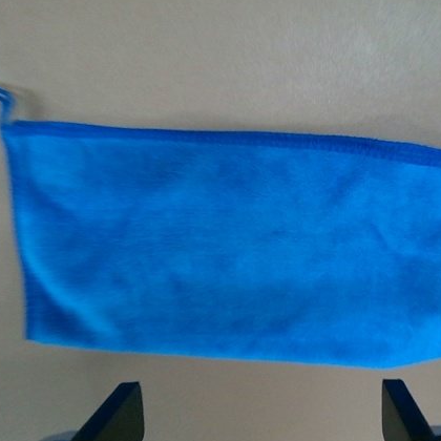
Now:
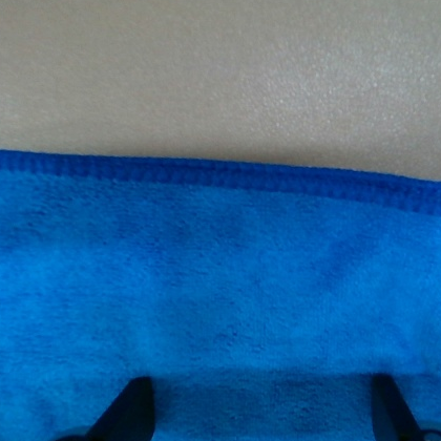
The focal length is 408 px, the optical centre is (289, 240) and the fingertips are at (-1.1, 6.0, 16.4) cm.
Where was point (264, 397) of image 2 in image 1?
[300, 268]
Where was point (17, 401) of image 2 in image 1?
[160, 272]
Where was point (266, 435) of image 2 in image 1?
[301, 291]
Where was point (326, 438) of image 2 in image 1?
[335, 293]
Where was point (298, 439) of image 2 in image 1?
[319, 294]
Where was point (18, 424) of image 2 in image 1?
[160, 286]
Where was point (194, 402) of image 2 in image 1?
[260, 271]
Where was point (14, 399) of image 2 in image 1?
[158, 271]
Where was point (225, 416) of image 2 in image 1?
[277, 280]
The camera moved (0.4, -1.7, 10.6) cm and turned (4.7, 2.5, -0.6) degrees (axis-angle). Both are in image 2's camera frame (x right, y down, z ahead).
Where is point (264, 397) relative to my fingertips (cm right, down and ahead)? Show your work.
Match in image 1: (300, 268)
Lens distortion: small
With the camera's turn undone = (300, 268) rotated by (-4.7, -2.5, 0.6) degrees = (282, 302)
Parallax in y = 302 − 397 = -95 px
Pixels from centre = 302 − 240 = 62 px
Depth = (focal length × move down − pixels from centre × move ahead) ÷ parallax = (408 × (-1.7) − 62 × 10.6) ÷ (-95) = (-693.6 − 657.2) ÷ (-95) = -1350.8 ÷ (-95) = 14.2 cm
Right of the camera = (x − centre x) × depth ÷ focal length = (264 − 289) × 14.2 ÷ 408 = -0.9 cm
Down from the camera = (y − centre y) × depth ÷ focal length = (397 − 240) × 14.2 ÷ 408 = 5.5 cm
From the fingertips = (right, down, depth) − fingertips = (-0.9, 5.5, 14.2) − (-1.1, 6.0, 16.4) = (0.2, -0.5, -2.2) cm
Would the fingertips close on that exact spot? yes
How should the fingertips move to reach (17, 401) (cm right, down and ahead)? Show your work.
Match in image 1: (160, 272)
Lens distortion: small
With the camera's turn undone = (160, 272) rotated by (-4.7, -2.5, 0.6) degrees = (138, 305)
Parallax in x = 138 − 17 = 121 px
Pixels from centre = 138 − 289 = -151 px
Depth = (focal length × move right − pixels from centre × move ahead) ÷ parallax = (408 × 0.4 − (-151) × 10.6) ÷ 121 = (163.2 − (-1600.6)) ÷ 121 = 1763.8 ÷ 121 = 14.6 cm
Right of the camera ≈ -9.9 cm
Down from the camera ≈ 5.8 cm
From the fingertips = (right, down, depth) − fingertips = (-9.9, 5.8, 14.6) − (-1.1, 6.0, 16.4) = (-8.8, -0.2, -1.8) cm
Would the fingertips close on that exact spot? no
